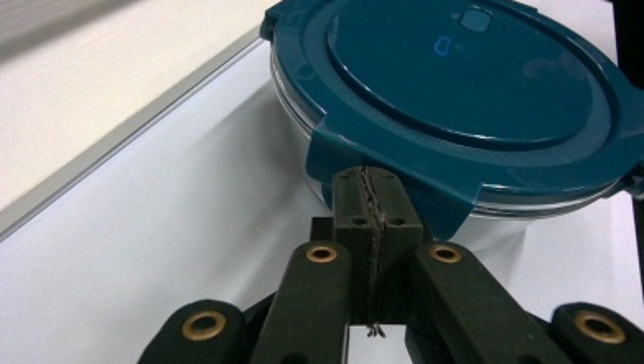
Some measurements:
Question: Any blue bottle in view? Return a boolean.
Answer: false

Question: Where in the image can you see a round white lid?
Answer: I can't answer that: there isn't a round white lid in the photo.

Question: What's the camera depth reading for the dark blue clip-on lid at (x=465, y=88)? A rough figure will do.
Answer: Close to 0.11 m.

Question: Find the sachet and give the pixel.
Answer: I can't find the sachet in this picture.

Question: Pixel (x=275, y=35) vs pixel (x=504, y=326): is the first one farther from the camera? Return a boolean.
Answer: true

